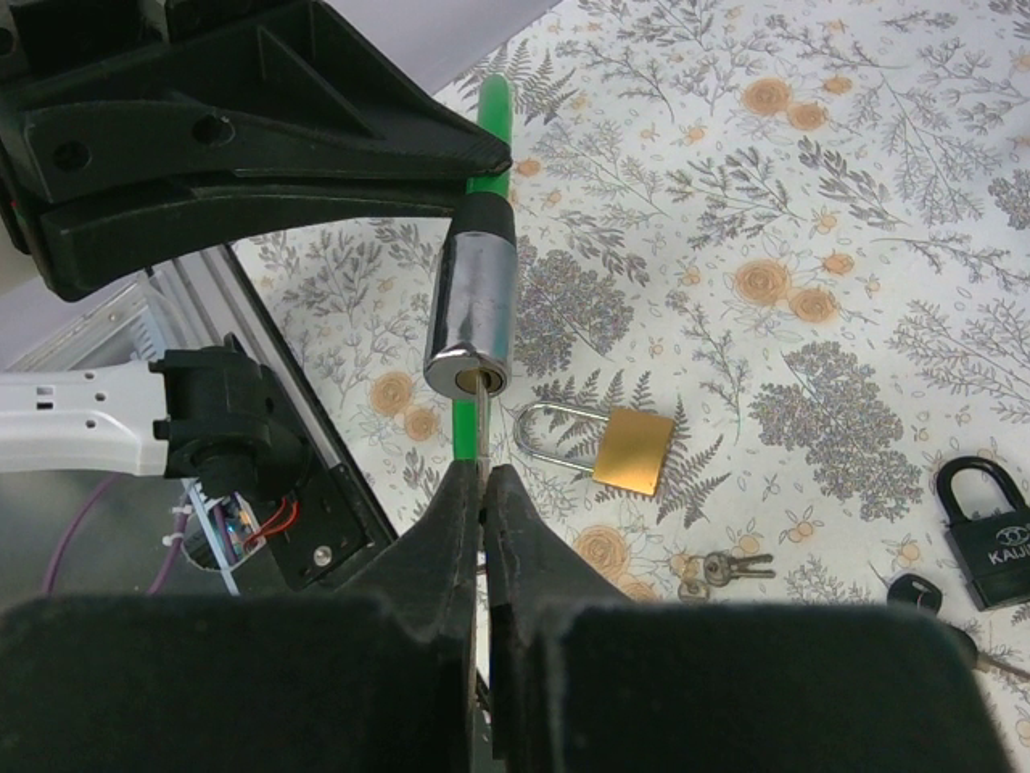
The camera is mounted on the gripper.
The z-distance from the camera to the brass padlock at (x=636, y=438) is 48.9 cm.
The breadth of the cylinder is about 2.0 cm.
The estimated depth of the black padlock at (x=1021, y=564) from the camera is 38.7 cm.
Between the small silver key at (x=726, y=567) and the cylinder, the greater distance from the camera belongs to the small silver key.
